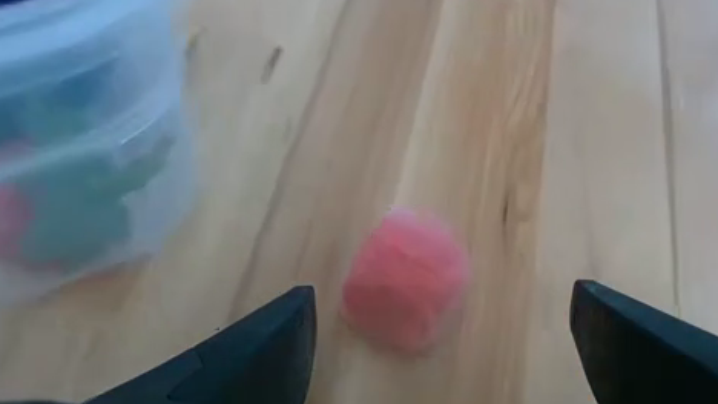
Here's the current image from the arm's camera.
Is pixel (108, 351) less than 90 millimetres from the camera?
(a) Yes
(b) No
b
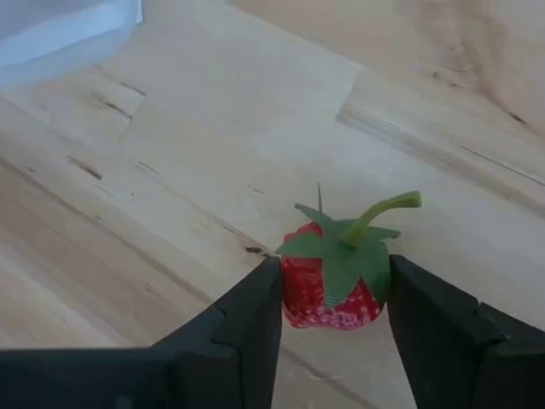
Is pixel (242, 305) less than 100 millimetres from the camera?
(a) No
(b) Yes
b
